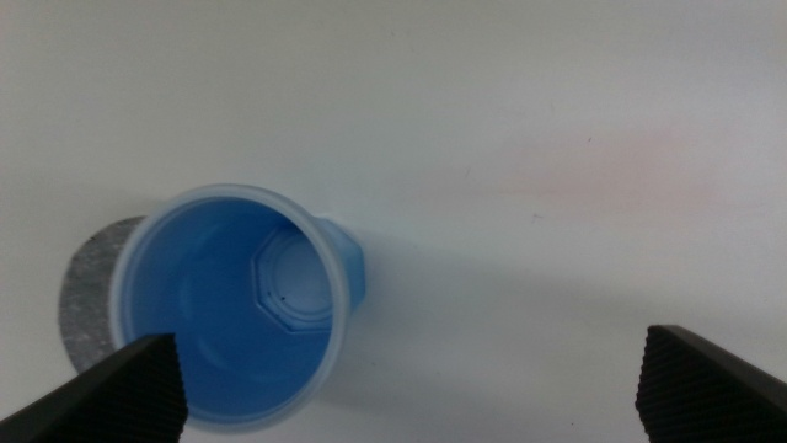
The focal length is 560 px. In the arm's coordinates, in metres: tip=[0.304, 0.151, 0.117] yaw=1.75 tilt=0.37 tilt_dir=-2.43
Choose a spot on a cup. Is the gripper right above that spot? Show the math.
Cup: pixel (235, 321)
Going straight down, the gripper lands at: (465, 286)
Offset right in the image: about -0.090 m
Offset up in the image: about -0.013 m
Image right, in the arm's axes = (cos(yaw), sin(yaw)) = (cos(1.75), sin(1.75)) = (-0.178, 0.984)
Image up, in the arm's axes = (-sin(yaw), cos(yaw)) = (-0.984, -0.178)
Move = offset right * image right + offset up * image up = -0.090 * (-0.178, 0.984) + (-0.013) * (-0.984, -0.178) = (0.029, -0.086) m
New position = tip + move = (0.304, 0.151) + (0.029, -0.086) = (0.333, 0.065) m
Length of the move = sqrt(0.029^2 + (-0.086)^2) = 0.091 m
Lined up (within 0.02 m)? 0.091 >= 0.02, so no
